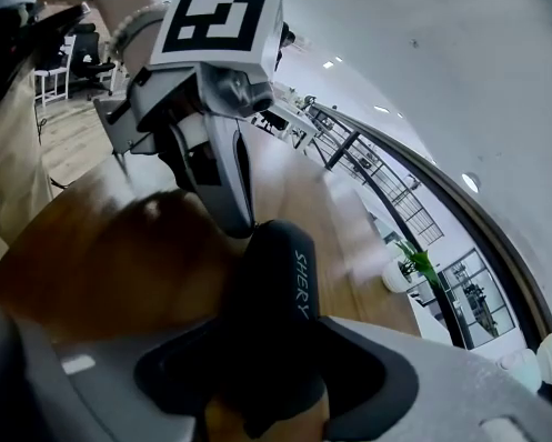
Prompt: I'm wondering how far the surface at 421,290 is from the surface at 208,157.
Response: Straight-line distance, the surface at 208,157 to the surface at 421,290: 6.11 metres.

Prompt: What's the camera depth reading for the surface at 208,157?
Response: The surface at 208,157 lies at roughly 0.10 metres from the camera.

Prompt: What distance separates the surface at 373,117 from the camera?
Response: The surface at 373,117 appears at a camera distance of 4.04 metres.

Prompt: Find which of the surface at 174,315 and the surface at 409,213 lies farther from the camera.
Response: Comparing the surface at 174,315 with the surface at 409,213, the object at greater depth is the surface at 409,213.

